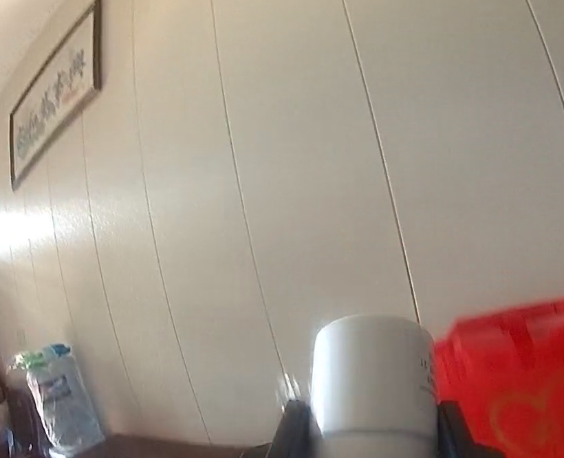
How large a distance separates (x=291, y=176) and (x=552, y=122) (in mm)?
592

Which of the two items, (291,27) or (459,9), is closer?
(459,9)

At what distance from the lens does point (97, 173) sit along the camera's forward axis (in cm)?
152.4

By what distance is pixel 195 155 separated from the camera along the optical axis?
47.17 inches

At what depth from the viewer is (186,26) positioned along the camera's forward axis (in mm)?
1230

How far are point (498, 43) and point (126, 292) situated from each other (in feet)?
4.432

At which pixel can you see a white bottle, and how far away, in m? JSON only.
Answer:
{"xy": [373, 426], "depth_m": 0.088}

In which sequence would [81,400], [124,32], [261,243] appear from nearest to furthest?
[261,243], [124,32], [81,400]

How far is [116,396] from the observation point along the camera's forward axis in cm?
157.6

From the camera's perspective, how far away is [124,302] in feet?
4.768

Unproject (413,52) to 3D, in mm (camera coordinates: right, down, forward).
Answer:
(258, -388, 828)

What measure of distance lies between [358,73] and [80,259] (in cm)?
132.2

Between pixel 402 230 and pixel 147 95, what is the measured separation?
0.966 meters

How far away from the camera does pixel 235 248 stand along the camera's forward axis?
112.3 centimetres

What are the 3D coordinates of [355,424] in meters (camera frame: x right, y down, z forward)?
(0.016, 0.045, 0.090)

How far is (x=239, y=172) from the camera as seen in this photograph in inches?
43.50

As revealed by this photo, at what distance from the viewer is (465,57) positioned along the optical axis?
0.764 meters

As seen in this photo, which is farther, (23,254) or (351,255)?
(23,254)
